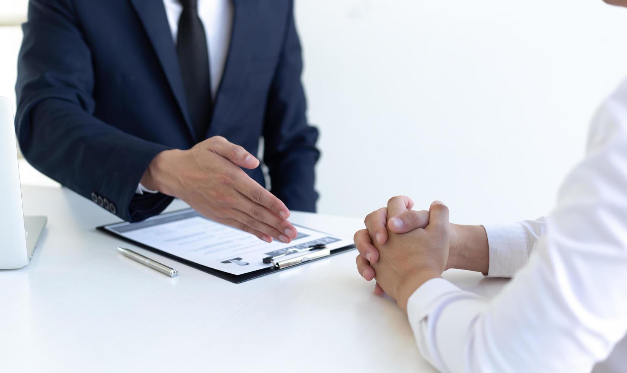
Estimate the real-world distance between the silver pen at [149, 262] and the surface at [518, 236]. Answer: 47.5 centimeters
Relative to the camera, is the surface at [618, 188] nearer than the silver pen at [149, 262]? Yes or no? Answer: Yes
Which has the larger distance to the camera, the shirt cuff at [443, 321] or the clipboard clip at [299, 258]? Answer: The clipboard clip
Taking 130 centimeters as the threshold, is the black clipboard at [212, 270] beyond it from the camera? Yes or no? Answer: No
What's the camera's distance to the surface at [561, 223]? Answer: 63.8 centimeters
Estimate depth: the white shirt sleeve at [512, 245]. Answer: 92.8 centimeters
